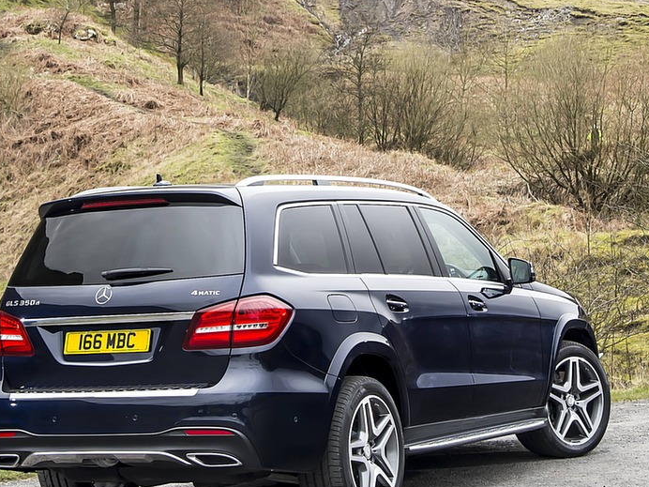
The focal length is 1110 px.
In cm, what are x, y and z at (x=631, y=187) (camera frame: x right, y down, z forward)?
(768, -140, 2800)

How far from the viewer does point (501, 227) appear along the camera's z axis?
27.8 meters

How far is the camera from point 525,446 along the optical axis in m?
8.42

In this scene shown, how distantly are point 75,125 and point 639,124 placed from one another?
1848 cm

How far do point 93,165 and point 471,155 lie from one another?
1286 cm

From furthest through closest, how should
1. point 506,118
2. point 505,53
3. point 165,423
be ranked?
point 505,53 → point 506,118 → point 165,423

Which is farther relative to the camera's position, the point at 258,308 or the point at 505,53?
the point at 505,53

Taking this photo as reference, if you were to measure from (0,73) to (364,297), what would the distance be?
3557 centimetres

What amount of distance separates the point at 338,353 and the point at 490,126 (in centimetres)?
2874

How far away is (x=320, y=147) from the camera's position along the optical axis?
3315 cm

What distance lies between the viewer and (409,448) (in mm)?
6602

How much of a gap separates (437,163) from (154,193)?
3019cm

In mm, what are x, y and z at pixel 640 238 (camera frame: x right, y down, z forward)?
(7170, -104, 25402)

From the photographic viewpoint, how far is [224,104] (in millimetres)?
44755

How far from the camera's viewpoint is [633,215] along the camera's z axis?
25043 millimetres

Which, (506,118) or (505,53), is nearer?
(506,118)

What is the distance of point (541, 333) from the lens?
26.6 feet

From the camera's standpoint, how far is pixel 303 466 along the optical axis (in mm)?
5782

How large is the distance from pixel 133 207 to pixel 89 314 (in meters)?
0.66

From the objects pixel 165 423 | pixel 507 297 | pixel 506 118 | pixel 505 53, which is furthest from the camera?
pixel 505 53

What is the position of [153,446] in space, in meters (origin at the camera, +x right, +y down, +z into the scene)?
(-0.87, 1.03, 5.63)

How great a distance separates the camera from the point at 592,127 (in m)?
29.0

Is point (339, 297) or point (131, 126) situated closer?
point (339, 297)
